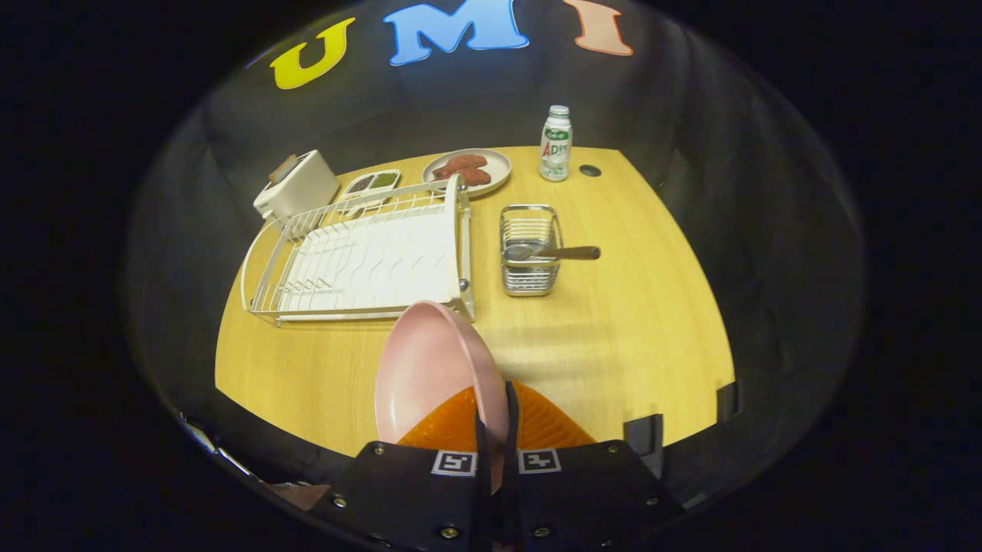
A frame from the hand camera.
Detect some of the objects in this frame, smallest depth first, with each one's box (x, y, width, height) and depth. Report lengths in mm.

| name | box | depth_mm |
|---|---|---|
| metal wire basket | [499, 204, 63, 92] | 336 |
| spoon with brown handle | [504, 243, 97, 18] | 359 |
| white plastic bottle | [539, 105, 33, 77] | 385 |
| white dish rack | [240, 175, 234, 151] | 402 |
| round white plate | [422, 148, 90, 50] | 513 |

